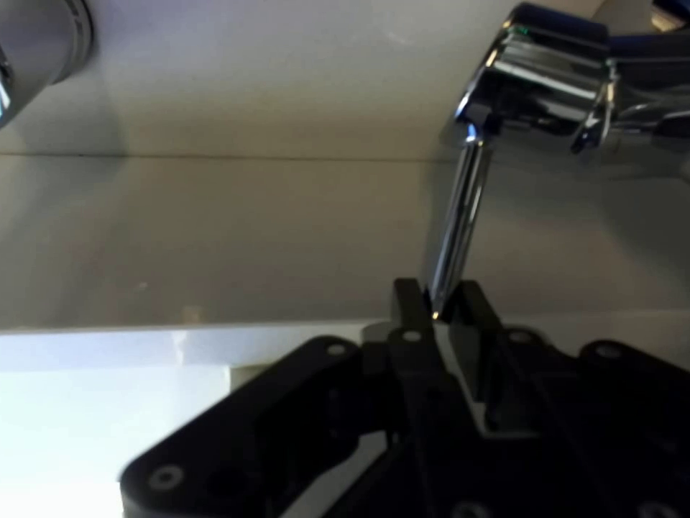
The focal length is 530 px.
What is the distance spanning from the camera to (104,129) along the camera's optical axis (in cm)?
22.0

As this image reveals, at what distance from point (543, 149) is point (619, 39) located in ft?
0.125

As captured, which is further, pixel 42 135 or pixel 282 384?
pixel 42 135

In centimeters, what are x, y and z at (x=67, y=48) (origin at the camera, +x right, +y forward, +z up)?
(-9.6, 18.3, 7.3)

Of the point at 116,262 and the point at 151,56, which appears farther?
the point at 151,56

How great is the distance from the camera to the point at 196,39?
0.663 ft

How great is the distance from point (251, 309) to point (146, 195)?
2.96 inches

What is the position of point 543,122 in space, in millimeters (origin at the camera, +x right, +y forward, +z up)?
(59, 158, 41)

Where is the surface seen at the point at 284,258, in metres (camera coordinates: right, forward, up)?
(-0.022, 0.191, 0.000)

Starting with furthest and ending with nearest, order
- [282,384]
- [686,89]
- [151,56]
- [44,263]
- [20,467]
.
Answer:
1. [20,467]
2. [151,56]
3. [44,263]
4. [686,89]
5. [282,384]

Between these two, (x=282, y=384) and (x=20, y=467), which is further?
(x=20, y=467)

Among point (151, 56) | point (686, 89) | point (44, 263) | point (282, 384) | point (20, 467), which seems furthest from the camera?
point (20, 467)

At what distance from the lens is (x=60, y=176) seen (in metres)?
0.215

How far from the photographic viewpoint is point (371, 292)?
0.601ft

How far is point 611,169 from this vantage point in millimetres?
169

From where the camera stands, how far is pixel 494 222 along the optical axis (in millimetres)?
217

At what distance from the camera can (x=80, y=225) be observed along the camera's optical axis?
19.5 cm

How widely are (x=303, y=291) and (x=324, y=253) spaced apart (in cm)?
2.1

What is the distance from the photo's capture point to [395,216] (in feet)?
0.705

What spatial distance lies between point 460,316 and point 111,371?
0.130m

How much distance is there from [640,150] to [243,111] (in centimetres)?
14.8

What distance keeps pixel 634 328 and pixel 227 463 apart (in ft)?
0.542

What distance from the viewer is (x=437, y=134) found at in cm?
23.9
